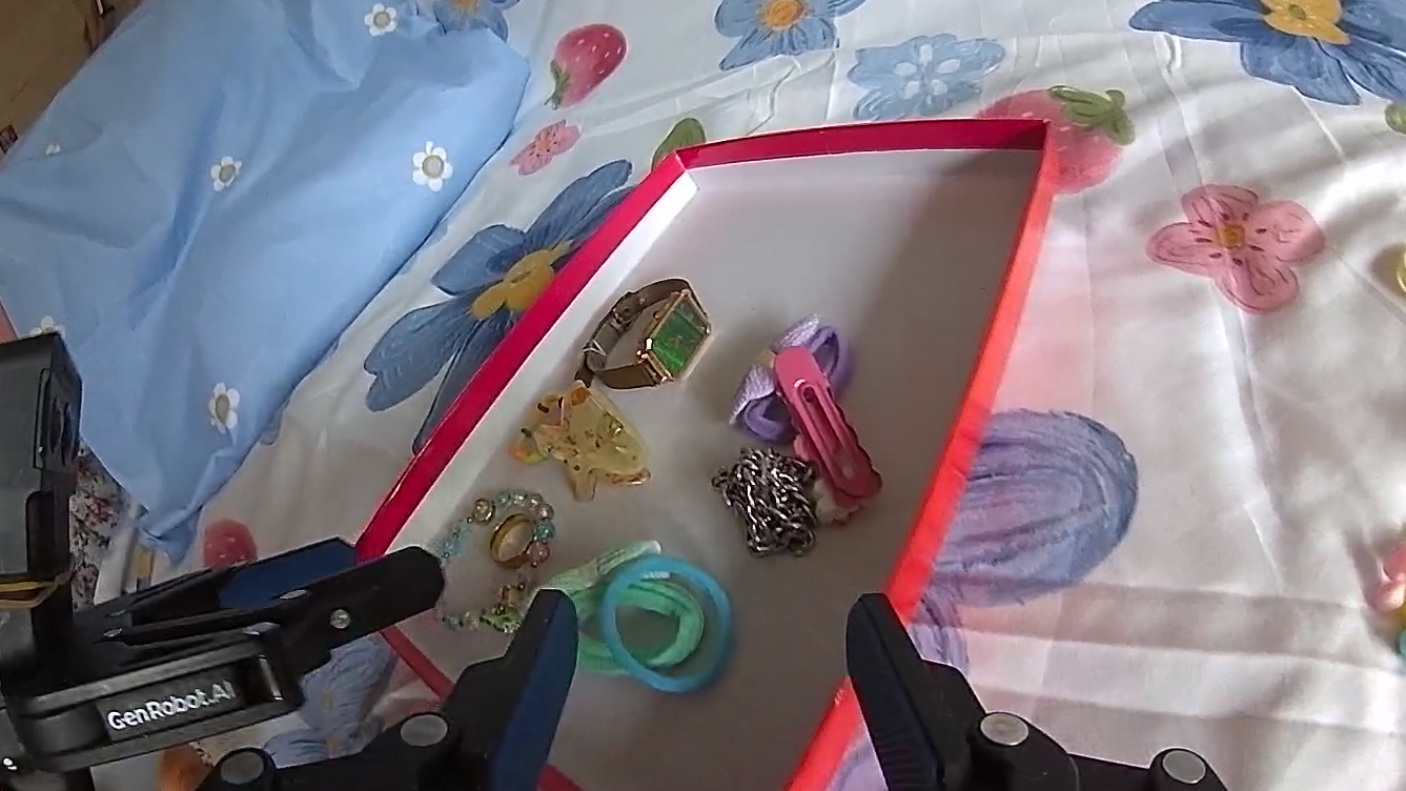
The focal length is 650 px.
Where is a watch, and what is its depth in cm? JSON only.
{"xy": [677, 330], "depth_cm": 25.9}
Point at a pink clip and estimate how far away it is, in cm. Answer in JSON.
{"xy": [829, 440], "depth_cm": 19.1}
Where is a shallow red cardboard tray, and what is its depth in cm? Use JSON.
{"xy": [765, 174], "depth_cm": 32.3}
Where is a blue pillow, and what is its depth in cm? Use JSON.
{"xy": [273, 130], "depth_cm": 60.4}
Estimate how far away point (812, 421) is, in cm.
19.7
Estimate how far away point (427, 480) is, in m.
0.27
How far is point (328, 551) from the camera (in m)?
0.23
